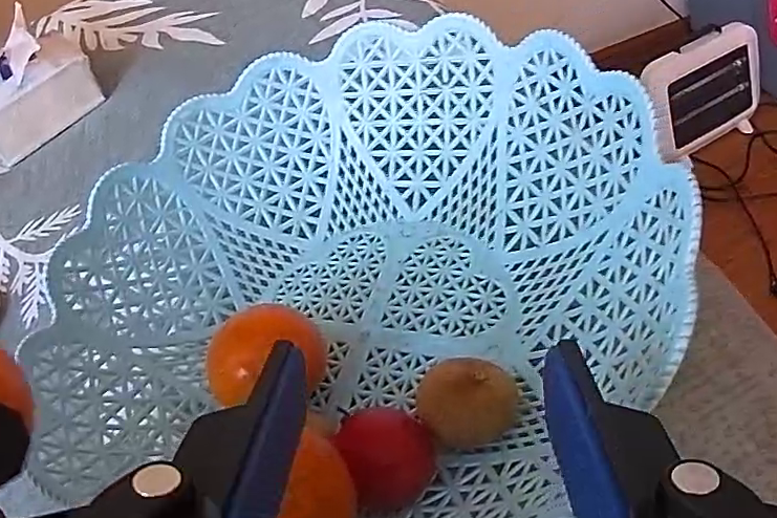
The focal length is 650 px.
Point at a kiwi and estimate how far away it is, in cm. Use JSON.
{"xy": [465, 396], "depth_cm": 16.6}
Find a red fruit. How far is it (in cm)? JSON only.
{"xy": [388, 453], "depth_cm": 15.8}
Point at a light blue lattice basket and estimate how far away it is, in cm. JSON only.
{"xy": [440, 188], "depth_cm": 24.6}
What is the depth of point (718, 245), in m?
1.109
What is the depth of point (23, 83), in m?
0.383
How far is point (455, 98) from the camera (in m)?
0.244
